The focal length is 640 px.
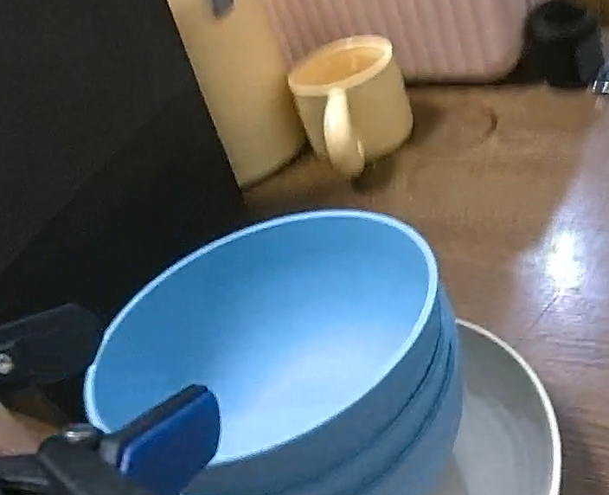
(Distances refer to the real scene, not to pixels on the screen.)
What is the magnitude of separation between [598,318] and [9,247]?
0.361 metres

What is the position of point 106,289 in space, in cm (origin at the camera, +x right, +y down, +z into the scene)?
(-14.3, 3.0, 44.6)

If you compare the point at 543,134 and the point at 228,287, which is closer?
the point at 228,287

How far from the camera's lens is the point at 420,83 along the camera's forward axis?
0.642 metres

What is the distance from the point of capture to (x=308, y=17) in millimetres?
629

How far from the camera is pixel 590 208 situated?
41.4 cm

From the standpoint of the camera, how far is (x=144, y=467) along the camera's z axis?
103mm

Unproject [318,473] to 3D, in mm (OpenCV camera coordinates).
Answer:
(3, 74, 202)

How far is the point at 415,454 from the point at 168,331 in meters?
0.140

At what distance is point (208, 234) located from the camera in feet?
1.768

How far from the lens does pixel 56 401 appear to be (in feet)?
1.321

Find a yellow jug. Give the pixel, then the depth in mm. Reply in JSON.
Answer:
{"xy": [205, 24], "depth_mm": 504}

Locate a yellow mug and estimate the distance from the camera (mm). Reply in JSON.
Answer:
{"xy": [352, 111], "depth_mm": 526}

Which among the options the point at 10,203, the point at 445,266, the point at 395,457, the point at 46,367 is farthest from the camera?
the point at 445,266

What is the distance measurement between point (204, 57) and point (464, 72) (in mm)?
243

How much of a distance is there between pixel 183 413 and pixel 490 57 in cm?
51.7

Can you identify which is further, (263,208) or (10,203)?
(263,208)

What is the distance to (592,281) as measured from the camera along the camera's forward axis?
367mm

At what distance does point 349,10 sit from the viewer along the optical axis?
596mm

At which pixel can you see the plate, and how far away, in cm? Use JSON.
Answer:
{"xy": [508, 448], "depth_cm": 28.4}
